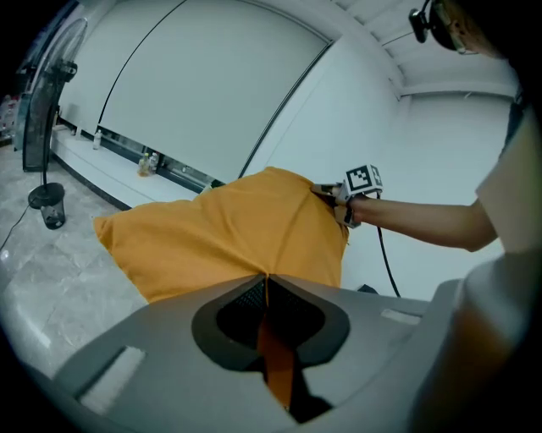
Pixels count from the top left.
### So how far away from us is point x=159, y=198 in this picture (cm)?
84.0 cm

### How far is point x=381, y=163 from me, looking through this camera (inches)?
39.1 in

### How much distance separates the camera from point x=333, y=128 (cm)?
87.6 cm

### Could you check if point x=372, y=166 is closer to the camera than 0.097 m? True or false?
false

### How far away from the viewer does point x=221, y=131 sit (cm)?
88.4 cm

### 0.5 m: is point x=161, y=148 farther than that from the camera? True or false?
true

